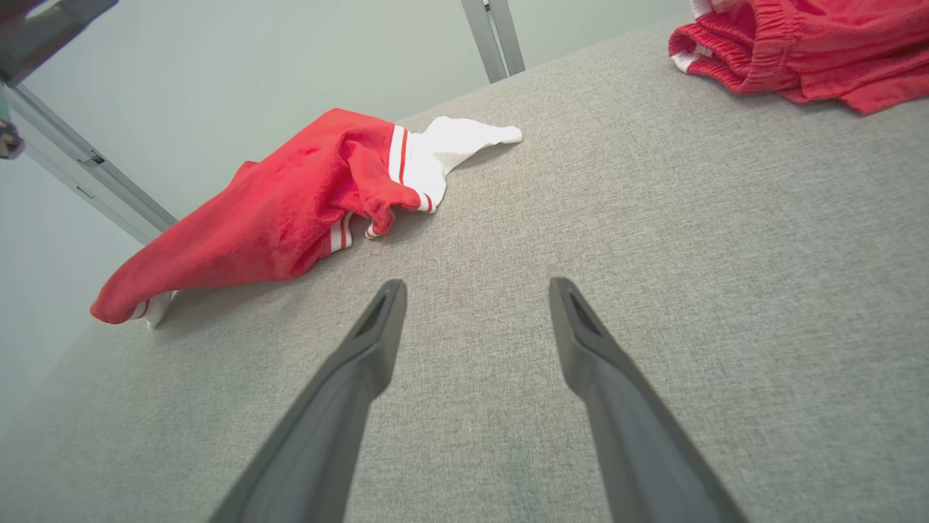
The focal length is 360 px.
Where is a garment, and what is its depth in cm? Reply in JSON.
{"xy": [291, 203], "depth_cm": 25.2}
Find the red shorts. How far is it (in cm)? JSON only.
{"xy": [799, 37], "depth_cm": 18.3}
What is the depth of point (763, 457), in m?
0.124
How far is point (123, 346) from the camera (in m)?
0.346
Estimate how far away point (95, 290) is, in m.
0.754
